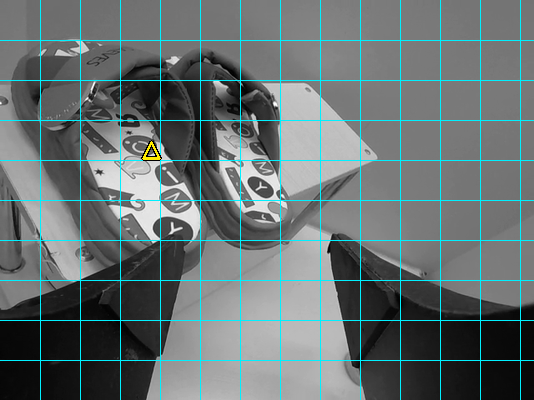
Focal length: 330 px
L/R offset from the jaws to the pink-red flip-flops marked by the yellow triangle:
86 mm left
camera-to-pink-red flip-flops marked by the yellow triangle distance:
254 mm
